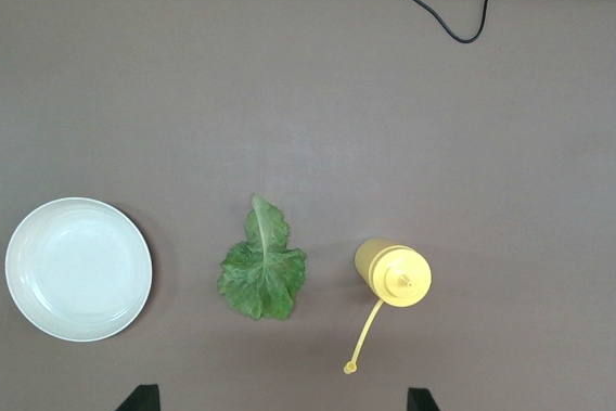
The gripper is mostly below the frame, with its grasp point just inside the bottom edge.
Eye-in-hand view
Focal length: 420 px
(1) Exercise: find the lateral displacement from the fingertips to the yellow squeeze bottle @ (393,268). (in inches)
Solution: Right 3.6 in
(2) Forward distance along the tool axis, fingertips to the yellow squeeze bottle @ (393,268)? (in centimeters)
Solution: 26.5 cm
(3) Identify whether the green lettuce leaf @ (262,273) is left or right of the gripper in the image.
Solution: Left
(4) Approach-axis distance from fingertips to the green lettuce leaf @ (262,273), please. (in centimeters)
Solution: 41.8 cm
